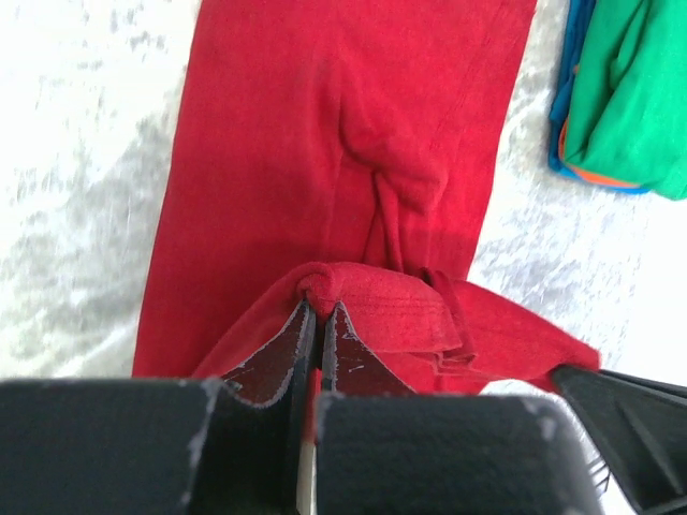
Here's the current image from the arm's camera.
Operator: Looking at this photo, would you say the surface at (x=90, y=229) is nearer to the camera than the surface at (x=576, y=186)?
Robot: Yes.
Operator: Can you estimate how far the surface at (x=576, y=186) is from the surface at (x=92, y=221)? In cm, please. Round it.
Robot: 45 cm.
Operator: What's the z-distance of the surface at (x=92, y=221) from the camera? In cm, please. Round it.
Robot: 19 cm.
Operator: For this image, determine the depth of the surface at (x=379, y=69). In cm, please. Round it.
Robot: 25 cm.
Operator: When you look at this picture and think about how far things are from the camera, which would you say is nearer, the surface at (x=130, y=234) or the surface at (x=356, y=197)?
Robot: The surface at (x=130, y=234).
Operator: depth from camera for the surface at (x=397, y=18)
In cm, please. Round it.
Robot: 26 cm.
